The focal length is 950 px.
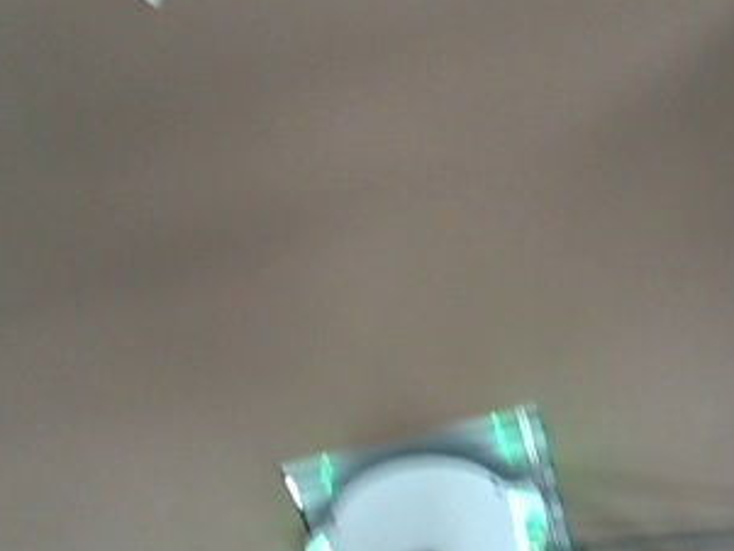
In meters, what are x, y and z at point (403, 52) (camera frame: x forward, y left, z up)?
(0.530, -0.021, 0.121)

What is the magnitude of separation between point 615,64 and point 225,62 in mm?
217

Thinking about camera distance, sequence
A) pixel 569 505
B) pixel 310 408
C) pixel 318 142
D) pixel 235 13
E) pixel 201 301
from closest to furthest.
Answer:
pixel 235 13, pixel 318 142, pixel 201 301, pixel 310 408, pixel 569 505

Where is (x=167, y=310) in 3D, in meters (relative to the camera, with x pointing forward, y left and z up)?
(0.612, 0.126, -0.024)

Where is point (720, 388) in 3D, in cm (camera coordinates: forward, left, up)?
(66.5, -25.7, -8.2)

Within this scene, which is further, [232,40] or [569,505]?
[569,505]

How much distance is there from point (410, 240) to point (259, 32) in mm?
153

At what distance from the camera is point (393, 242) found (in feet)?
1.941

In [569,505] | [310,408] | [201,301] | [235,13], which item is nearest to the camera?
[235,13]

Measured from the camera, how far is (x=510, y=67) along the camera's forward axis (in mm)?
536

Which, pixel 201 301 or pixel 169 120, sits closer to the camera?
pixel 169 120

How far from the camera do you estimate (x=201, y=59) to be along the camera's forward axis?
529mm

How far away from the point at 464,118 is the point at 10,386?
346 millimetres

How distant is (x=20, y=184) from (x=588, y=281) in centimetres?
35.1

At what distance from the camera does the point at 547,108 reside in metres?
0.549

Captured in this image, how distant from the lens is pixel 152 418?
2.158 ft

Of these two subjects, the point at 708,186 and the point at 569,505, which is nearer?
the point at 708,186

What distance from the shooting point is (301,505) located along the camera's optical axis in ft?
2.329

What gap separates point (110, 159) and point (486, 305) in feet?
0.813

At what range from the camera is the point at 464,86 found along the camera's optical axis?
0.541 metres

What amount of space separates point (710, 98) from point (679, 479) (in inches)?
12.29

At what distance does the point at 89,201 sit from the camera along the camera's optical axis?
1.869 feet

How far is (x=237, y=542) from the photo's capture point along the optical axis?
72.7 centimetres
